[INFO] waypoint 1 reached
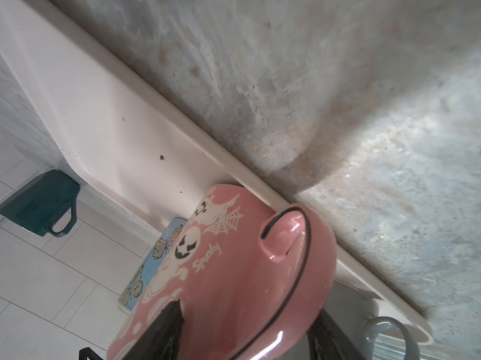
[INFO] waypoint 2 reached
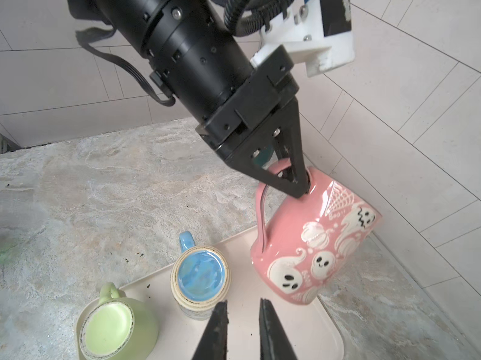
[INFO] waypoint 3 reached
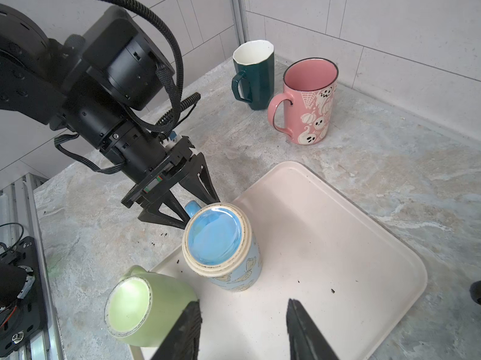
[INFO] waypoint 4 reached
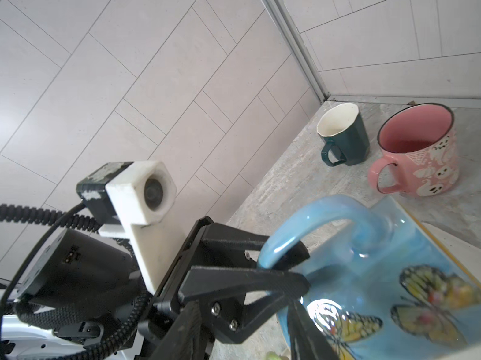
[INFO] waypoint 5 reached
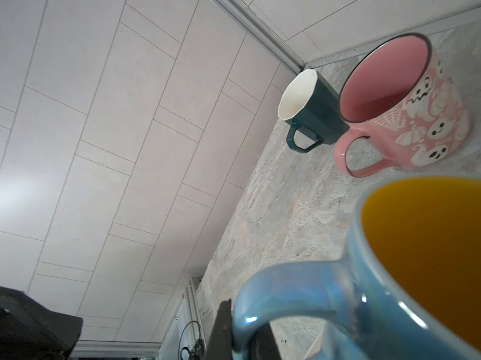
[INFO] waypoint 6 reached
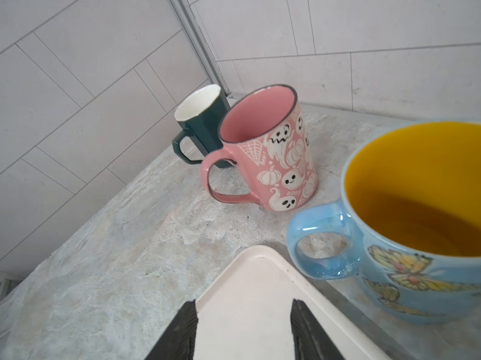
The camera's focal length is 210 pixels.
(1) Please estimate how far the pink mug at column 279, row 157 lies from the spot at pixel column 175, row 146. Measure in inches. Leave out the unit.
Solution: 6.8
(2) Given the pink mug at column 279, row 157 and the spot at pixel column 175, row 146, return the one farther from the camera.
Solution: spot at pixel column 175, row 146
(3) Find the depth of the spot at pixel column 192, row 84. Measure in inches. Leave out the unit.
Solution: 24.1
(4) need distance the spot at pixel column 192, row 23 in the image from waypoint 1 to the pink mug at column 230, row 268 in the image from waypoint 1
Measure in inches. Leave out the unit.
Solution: 3.8
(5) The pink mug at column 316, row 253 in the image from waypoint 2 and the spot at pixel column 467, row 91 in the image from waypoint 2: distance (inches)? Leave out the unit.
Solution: 15.4
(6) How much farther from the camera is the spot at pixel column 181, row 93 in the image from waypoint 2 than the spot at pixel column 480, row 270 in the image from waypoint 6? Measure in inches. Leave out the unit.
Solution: 2.8
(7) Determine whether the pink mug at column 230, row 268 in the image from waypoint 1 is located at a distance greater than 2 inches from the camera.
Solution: Yes.
